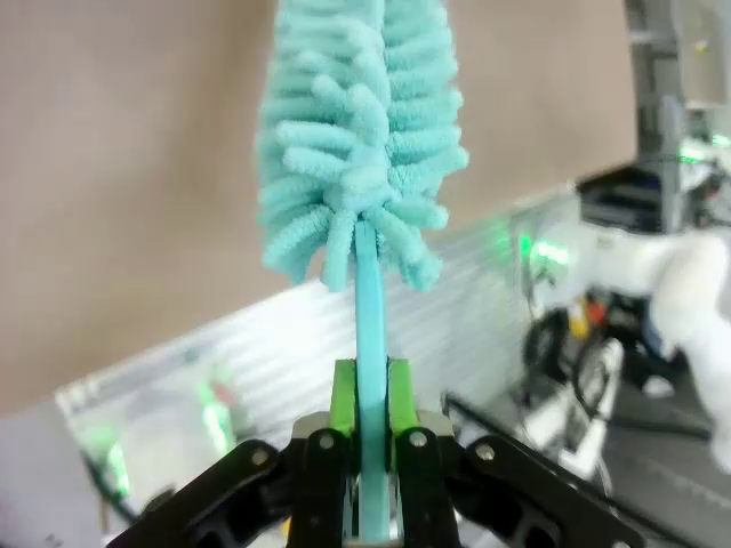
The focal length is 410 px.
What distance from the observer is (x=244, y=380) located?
0.55 meters

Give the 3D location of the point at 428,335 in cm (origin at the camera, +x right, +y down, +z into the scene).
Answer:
(10.9, 9.5, 72.0)

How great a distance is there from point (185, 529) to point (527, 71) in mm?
609

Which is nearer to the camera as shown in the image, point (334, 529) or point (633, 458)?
point (334, 529)

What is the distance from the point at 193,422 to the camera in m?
0.46

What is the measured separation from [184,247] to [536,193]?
482mm

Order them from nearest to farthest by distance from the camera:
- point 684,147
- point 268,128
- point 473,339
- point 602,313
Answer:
point 268,128 < point 473,339 < point 602,313 < point 684,147

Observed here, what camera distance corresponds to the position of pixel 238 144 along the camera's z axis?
0.34 meters

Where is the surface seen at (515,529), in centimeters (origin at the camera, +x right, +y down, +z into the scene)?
(3.7, 6.2, 8.6)

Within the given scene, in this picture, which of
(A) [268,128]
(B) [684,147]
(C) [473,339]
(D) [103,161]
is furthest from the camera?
(B) [684,147]

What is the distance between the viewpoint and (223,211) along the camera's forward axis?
13.63 inches

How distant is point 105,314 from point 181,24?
256 millimetres

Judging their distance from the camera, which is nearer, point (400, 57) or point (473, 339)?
point (400, 57)

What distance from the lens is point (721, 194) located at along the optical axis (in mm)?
1635

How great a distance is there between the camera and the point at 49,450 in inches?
18.00

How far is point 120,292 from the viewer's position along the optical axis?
314mm

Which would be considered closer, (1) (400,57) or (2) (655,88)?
(1) (400,57)

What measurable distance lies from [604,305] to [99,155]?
972 mm

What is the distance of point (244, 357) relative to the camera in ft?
1.77

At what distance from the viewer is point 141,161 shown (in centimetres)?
29.5

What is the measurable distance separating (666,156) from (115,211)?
1808 mm

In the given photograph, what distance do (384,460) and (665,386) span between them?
237.9 centimetres

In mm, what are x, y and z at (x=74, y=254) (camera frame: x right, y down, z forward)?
(-242, -22, 283)
